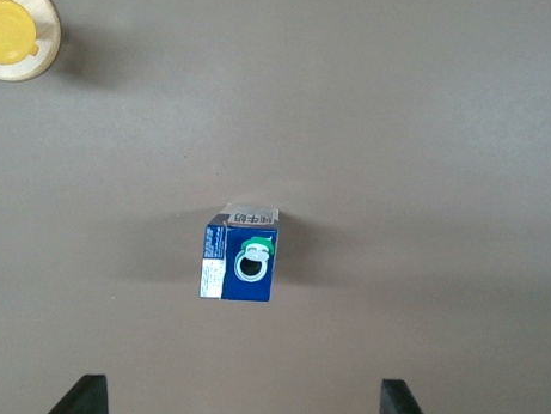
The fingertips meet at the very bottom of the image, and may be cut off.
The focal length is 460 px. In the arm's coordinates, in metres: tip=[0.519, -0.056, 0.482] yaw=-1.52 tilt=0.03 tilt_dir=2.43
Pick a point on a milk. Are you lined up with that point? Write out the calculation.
Milk: pixel (239, 260)
Going straight down, the gripper lands at: (271, 257)
Gap right in the picture ≈ -0.030 m
Gap up in the picture ≈ -0.001 m
Picture right, in the arm's axes = (cos(yaw), sin(yaw)) = (cos(-1.52), sin(-1.52)) = (0.051, -0.999)
Picture up, in the arm's axes = (-sin(yaw), cos(yaw)) = (0.999, 0.051)
Move = gap right × picture right + gap up × picture up = -0.030 × (0.051, -0.999) + (-0.001) × (0.999, 0.051) = (-0.003, 0.030) m
Goal = tip + move = (0.519, -0.056) + (-0.003, 0.030) = (0.516, -0.026) m
Distance to move = √((-0.003)² + 0.030²) = 0.030 m
Lined up (within 0.02 m)? 0.030 ≥ 0.02, so no
